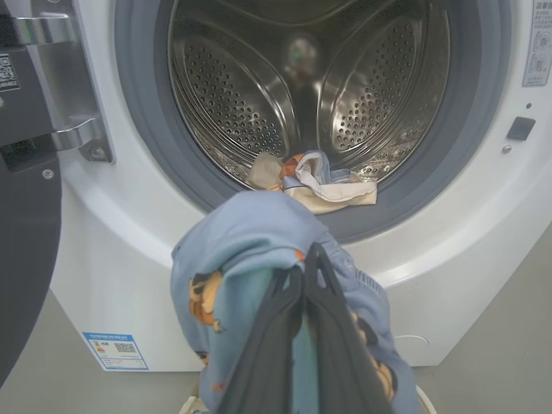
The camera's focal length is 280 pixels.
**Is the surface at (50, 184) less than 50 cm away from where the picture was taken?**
yes

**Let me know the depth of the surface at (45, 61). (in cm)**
20.6 cm

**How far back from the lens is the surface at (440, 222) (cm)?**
31.2 cm

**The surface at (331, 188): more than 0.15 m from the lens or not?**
yes

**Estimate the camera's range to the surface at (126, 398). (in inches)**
17.7 in

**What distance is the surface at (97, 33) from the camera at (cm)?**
22.3 cm

